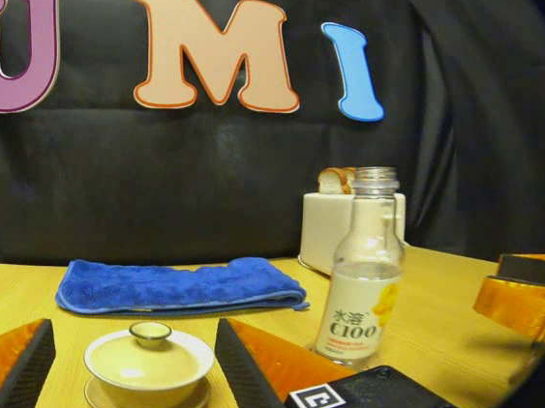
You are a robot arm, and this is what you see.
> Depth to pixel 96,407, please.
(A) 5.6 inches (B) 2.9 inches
A
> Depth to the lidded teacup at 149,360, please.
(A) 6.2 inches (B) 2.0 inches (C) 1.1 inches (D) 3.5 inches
A
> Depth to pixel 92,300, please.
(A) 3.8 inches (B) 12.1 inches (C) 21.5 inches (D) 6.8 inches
B
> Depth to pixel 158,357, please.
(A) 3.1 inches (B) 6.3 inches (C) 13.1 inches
B
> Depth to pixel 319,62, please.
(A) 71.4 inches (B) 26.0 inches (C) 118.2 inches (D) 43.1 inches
B
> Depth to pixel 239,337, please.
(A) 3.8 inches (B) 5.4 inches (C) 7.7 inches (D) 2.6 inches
B
